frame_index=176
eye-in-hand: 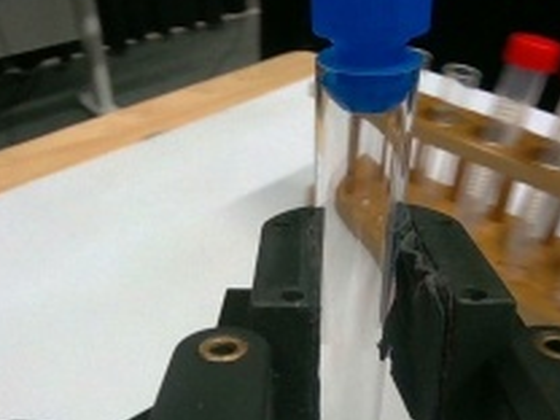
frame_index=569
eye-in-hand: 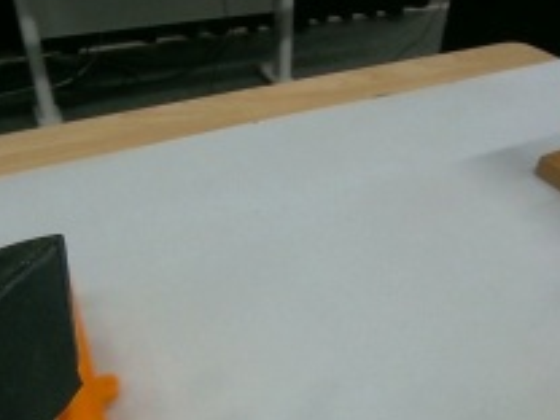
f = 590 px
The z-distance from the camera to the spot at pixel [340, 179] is 399 mm.
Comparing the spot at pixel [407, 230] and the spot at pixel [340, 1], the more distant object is the spot at pixel [340, 1].
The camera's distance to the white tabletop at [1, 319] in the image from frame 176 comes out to 300 mm.
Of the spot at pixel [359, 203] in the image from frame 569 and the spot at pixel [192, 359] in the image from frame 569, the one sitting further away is the spot at pixel [359, 203] in the image from frame 569.
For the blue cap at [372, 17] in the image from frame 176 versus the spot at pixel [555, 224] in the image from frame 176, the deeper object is the spot at pixel [555, 224] in the image from frame 176.
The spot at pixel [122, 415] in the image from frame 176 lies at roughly 252 mm from the camera.
